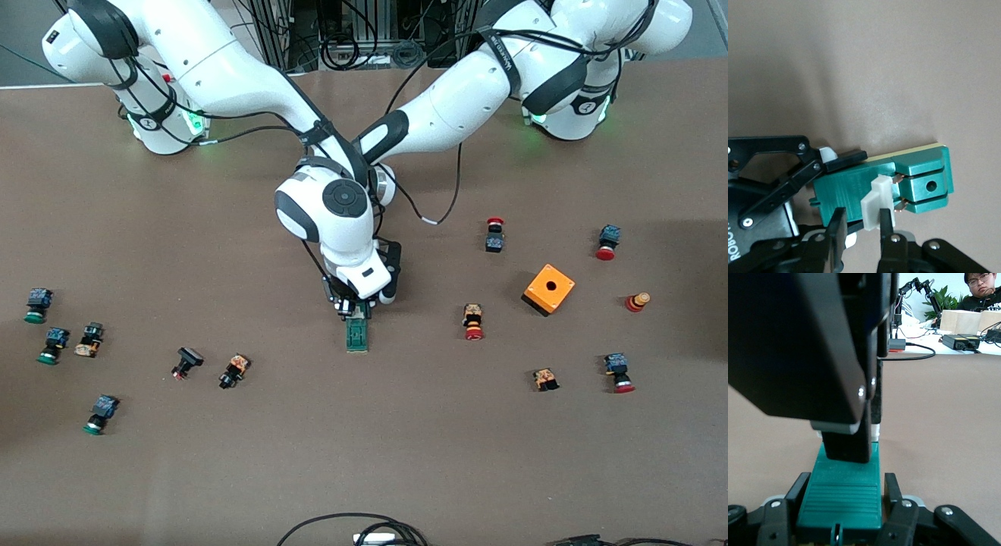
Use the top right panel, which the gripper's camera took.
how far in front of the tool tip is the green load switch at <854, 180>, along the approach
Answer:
25 millimeters
